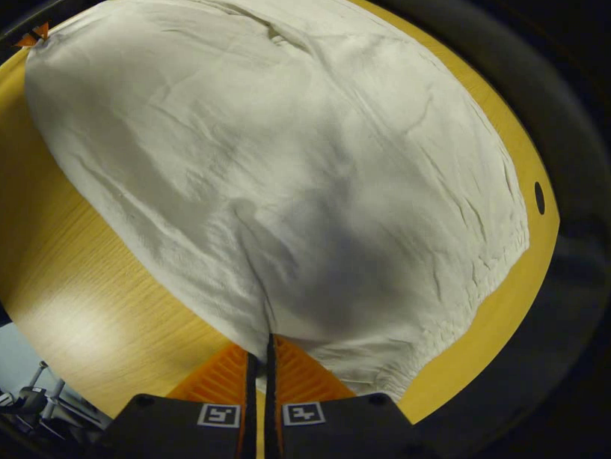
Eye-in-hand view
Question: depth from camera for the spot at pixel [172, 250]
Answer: Approximately 11.8 cm.

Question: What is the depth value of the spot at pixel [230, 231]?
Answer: 12.8 cm or so.

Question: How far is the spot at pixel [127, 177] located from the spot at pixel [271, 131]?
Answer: Around 9.4 cm.

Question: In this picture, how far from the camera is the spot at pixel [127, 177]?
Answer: Maybe 11.1 cm.

